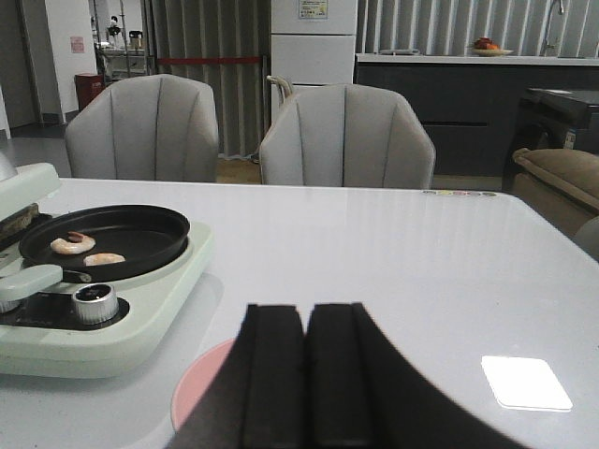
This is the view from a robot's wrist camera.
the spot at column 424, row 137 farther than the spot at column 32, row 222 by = 2 ft
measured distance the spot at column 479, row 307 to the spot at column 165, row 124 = 4 ft
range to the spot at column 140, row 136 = 5 ft
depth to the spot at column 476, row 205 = 3 ft
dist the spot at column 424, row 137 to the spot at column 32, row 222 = 3 ft
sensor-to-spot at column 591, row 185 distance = 4 ft
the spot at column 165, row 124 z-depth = 5 ft
